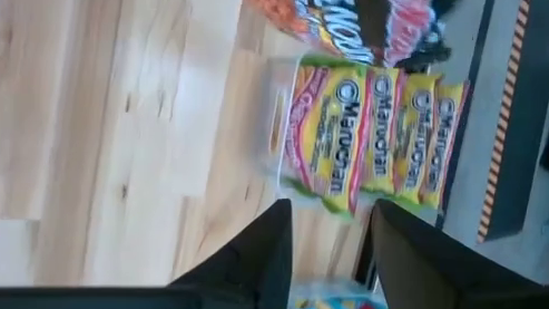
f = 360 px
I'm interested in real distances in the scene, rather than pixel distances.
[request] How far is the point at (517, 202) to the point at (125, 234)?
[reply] 237.6 centimetres
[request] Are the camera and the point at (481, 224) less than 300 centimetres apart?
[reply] Yes
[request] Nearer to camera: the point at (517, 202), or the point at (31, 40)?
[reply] The point at (31, 40)
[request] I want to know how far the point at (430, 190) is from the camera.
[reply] 35.9 centimetres
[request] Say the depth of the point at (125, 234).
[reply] 33.5 centimetres
